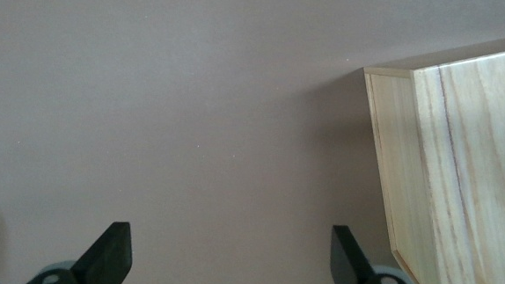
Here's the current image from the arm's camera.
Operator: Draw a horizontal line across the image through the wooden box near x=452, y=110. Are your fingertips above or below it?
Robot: Below.
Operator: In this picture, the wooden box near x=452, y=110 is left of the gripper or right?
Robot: Right.
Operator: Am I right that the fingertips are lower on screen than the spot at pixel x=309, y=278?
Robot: No.
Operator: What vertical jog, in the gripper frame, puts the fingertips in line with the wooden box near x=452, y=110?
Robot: Up: 5.0 centimeters.
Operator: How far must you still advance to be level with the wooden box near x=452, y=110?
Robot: 21.1 centimeters.
